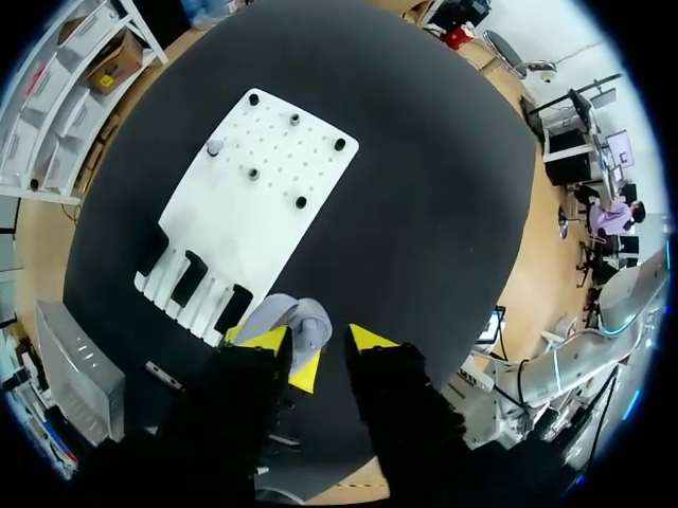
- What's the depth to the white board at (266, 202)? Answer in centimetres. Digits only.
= 23.0
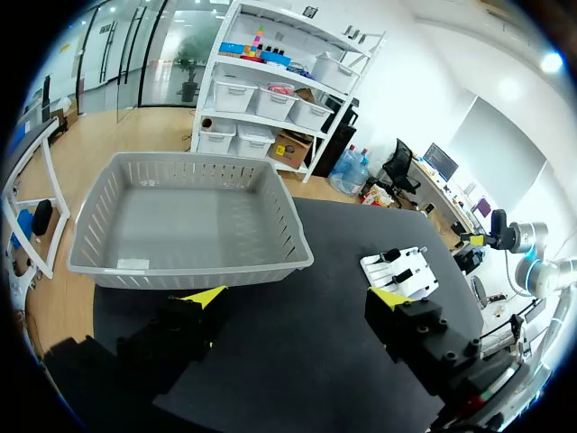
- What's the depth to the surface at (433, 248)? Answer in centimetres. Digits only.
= 61.4
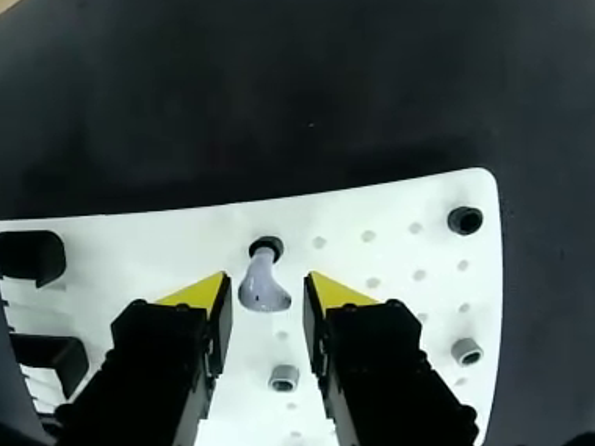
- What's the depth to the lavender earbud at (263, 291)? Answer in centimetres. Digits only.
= 10.1
